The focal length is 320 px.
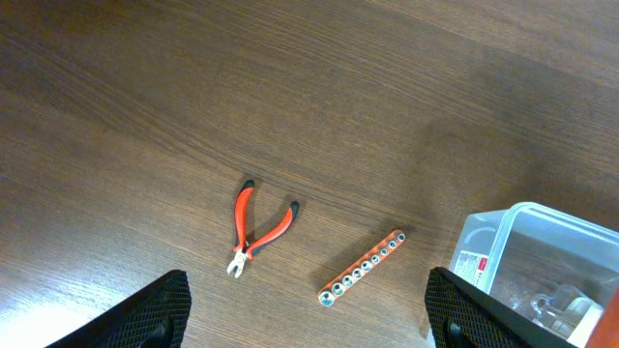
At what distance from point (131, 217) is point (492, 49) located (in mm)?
498

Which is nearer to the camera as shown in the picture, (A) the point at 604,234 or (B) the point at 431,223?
(A) the point at 604,234

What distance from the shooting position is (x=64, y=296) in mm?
357

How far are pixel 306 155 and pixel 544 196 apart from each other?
11.59 inches

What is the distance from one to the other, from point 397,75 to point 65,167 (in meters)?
0.425

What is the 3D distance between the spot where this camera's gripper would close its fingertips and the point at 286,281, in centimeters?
28.3

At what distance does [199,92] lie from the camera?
1.283 ft

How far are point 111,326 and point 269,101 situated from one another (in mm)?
351

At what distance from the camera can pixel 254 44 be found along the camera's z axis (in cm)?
40.0

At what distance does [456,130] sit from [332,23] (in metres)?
0.209

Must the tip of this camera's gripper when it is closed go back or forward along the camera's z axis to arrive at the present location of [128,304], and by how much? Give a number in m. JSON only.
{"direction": "back", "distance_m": 0.026}

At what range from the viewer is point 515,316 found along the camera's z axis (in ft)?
0.209

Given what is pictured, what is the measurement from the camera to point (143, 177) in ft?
1.234

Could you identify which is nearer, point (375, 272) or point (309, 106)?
point (375, 272)

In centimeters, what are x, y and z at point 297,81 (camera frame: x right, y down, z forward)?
(-1.7, -11.7, 39.4)

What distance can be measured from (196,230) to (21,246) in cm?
20.5

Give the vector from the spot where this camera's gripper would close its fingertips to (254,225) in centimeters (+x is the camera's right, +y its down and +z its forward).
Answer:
(-6.5, 2.6, 27.5)

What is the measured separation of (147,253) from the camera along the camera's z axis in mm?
365

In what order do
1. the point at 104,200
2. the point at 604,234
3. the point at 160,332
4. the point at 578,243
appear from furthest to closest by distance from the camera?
the point at 104,200, the point at 578,243, the point at 604,234, the point at 160,332

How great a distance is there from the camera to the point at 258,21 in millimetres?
405

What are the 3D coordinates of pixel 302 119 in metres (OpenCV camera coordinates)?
(-0.010, -0.069, 0.388)

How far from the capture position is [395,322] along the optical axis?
358mm

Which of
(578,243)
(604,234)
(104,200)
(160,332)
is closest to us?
(160,332)

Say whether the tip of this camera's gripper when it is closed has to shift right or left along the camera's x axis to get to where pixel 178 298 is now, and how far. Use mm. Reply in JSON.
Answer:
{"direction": "left", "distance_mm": 36}

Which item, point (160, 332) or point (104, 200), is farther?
point (104, 200)

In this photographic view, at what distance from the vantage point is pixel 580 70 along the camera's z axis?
401 mm

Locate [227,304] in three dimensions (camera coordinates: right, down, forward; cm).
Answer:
(-9.5, 14.9, 35.8)
